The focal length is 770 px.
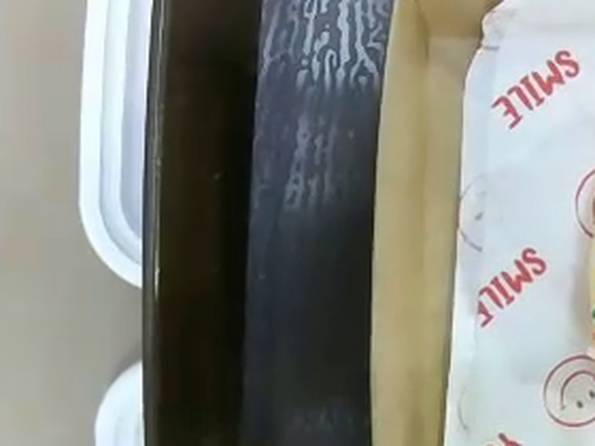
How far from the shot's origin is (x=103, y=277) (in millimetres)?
382

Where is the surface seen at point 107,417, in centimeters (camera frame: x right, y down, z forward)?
(-9.5, 9.3, 36.3)

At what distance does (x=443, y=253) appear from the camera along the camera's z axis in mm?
168

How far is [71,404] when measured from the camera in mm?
392

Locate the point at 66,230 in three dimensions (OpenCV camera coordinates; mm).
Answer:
(-117, 2, 379)

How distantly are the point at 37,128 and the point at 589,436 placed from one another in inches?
11.92

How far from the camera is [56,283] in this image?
38.2 centimetres

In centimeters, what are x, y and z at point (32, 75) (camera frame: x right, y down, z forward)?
(-13.3, -7.6, 36.7)

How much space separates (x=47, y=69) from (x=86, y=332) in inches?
5.33

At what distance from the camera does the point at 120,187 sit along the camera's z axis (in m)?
0.35

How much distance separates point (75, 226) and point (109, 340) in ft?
0.20

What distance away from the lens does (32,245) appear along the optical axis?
0.38 metres

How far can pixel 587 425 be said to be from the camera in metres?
0.17

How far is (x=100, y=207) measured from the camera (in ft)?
1.16

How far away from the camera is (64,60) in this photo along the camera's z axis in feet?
1.20
